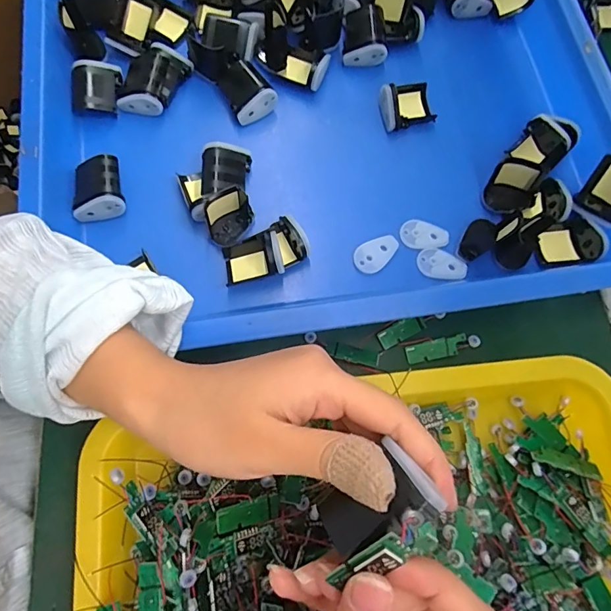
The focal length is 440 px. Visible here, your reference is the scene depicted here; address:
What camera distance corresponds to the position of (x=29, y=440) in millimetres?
312

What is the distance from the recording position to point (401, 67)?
1.191 feet

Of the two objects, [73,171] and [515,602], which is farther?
[73,171]

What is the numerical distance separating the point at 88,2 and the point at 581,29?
396 mm

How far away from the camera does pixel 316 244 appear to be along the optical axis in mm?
326

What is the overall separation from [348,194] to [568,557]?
0.264 meters

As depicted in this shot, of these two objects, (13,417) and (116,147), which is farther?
(116,147)

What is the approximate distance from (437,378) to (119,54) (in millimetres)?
345

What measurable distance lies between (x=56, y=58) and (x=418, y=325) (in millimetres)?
337

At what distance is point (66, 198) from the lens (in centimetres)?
30.3

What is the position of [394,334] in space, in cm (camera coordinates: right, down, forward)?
(6.2, 1.9, 31.4)

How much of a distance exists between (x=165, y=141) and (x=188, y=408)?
0.236 metres

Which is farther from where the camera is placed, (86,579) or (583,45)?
(583,45)

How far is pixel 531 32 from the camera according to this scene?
0.376m

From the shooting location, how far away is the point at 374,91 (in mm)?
361

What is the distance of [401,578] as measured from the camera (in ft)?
0.541

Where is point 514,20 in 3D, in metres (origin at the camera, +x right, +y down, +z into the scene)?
(0.184, -0.252, 0.380)

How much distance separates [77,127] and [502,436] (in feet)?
1.236

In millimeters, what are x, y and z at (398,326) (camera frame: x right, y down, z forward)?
(65, 13, 315)

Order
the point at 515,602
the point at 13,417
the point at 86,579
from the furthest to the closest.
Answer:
the point at 13,417, the point at 515,602, the point at 86,579

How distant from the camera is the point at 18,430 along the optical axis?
301 mm

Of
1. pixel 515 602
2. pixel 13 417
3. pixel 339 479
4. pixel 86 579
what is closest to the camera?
pixel 339 479

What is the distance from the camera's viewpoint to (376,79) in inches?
14.31
